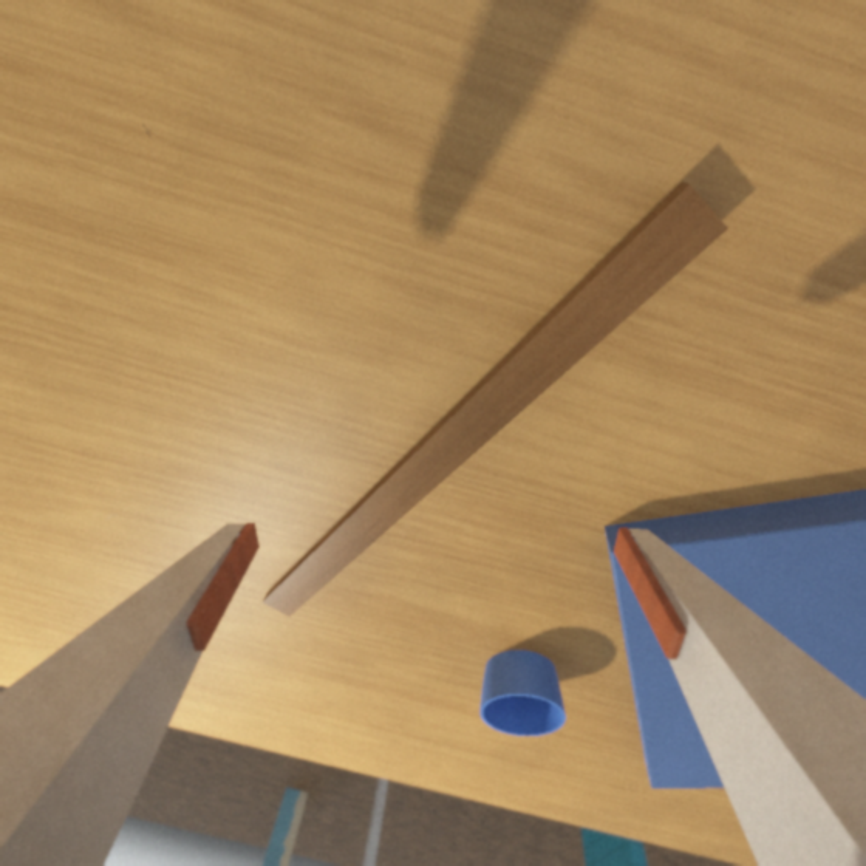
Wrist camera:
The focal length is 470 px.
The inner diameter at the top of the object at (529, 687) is 3.1 cm.
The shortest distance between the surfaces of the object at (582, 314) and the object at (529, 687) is 7.8 cm.
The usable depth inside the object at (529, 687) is 1.4 cm.
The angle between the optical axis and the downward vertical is 35 deg.
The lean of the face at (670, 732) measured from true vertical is 90 deg.
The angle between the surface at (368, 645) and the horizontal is 0 deg.
